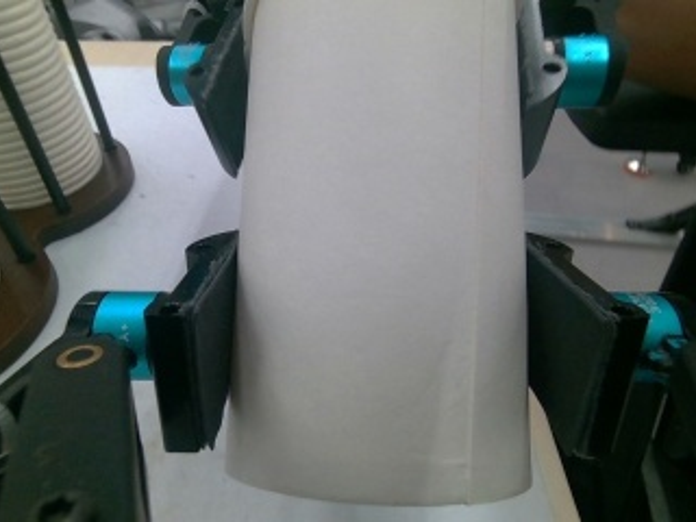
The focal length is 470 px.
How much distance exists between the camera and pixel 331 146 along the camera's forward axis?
0.081 m

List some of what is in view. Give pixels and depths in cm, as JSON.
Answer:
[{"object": "cup", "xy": [381, 262], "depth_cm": 7.9}]

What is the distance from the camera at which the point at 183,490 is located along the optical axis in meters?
0.163

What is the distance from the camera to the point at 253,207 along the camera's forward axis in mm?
88

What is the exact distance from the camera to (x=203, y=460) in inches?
6.74

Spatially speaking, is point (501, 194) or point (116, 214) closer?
point (501, 194)

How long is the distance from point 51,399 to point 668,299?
97 millimetres

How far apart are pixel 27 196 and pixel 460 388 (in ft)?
0.857

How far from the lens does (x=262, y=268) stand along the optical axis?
0.280 ft

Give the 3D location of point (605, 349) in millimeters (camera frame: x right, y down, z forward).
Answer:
(39, 13, 73)

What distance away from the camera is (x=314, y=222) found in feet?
0.266

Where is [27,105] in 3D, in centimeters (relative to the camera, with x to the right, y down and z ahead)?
(-15.7, -7.6, 22.4)

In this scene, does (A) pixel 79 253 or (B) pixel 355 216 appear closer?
(B) pixel 355 216

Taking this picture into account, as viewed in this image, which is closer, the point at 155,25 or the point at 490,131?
the point at 490,131

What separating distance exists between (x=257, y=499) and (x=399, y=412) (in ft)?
0.358

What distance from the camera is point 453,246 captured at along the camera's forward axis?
0.261 feet

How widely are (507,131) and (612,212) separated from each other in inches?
52.70

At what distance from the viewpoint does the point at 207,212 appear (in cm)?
27.4
